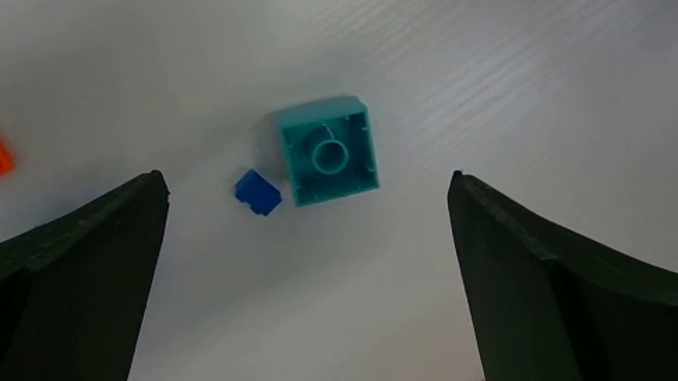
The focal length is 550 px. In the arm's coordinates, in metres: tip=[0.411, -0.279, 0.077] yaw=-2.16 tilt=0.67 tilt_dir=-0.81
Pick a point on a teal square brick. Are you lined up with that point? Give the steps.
Teal square brick: pixel (327, 133)
Where the gripper would land if lowered vertically: (289, 143)
Error right in the picture ≈ 0.013 m
Error up in the picture ≈ 0.003 m
Picture right, in the arm's axes = (cos(yaw), sin(yaw)) = (cos(-2.16), sin(-2.16)) = (-0.556, -0.831)
Picture up, in the arm's axes = (-sin(yaw), cos(yaw)) = (0.831, -0.556)
Move = error right · picture right + error up · picture up = 0.013 · (-0.556, -0.831) + 0.003 · (0.831, -0.556) = (-0.005, -0.012) m
Goal = tip + move = (0.411, -0.279) + (-0.005, -0.012) = (0.406, -0.291) m
Length of the move = √((-0.005)² + (-0.012)²) = 0.013 m
Lined up (within 0.02 m)? 0.013 < 0.02, so yes
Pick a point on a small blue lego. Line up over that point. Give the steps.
Small blue lego: pixel (255, 191)
Where the gripper would land if lowered vertically: (289, 143)
Error right in the picture ≈ -0.012 m
Error up in the picture ≈ -0.024 m
Picture right, in the arm's axes = (cos(yaw), sin(yaw)) = (cos(-2.16), sin(-2.16)) = (-0.556, -0.831)
Picture up, in the arm's axes = (-sin(yaw), cos(yaw)) = (0.831, -0.556)
Move = error right · picture right + error up · picture up = -0.012 · (-0.556, -0.831) + (-0.024) · (0.831, -0.556) = (-0.013, 0.023) m
Goal = tip + move = (0.411, -0.279) + (-0.013, 0.023) = (0.398, -0.256) m
Length of the move = √((-0.013)² + 0.023²) = 0.026 m
Lined up to begin with (within 0.02 m)? 0.026 ≥ 0.02, so no
